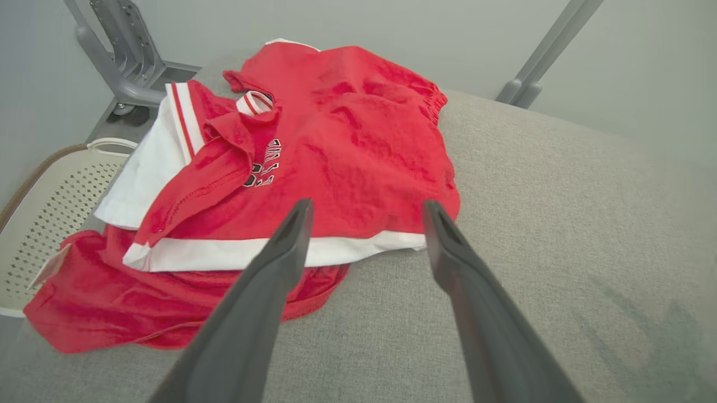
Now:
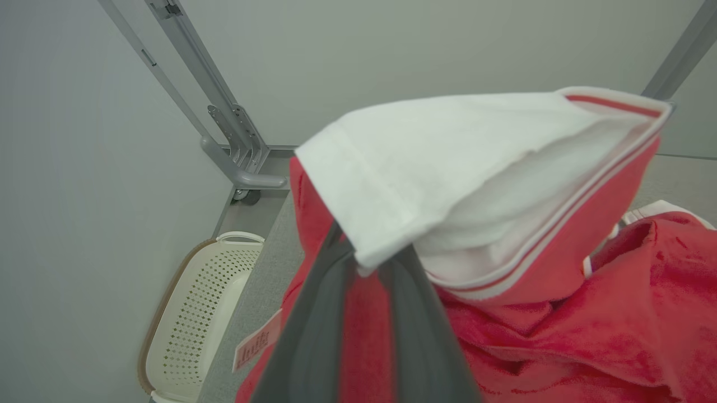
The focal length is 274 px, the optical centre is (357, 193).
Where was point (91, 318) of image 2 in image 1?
out of view
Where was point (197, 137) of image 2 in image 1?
[72, 24]
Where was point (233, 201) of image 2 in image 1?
[112, 117]
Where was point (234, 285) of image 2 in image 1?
hidden
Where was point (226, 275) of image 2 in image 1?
[97, 192]
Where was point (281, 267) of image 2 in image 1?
hidden
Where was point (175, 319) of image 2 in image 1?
[25, 234]
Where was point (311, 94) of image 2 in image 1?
[223, 7]
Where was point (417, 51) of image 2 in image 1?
out of view
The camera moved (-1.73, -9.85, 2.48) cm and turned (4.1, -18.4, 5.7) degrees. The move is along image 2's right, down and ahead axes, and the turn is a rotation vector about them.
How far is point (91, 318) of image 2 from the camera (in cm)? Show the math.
Same point in image 1: out of view, so can't triangulate
Estimated depth ≈ 39.0 cm
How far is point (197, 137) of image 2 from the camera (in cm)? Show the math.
Same point in image 1: (72, 24)
Lens distortion: too large to triangulate
Estimated depth ≈ 58.4 cm
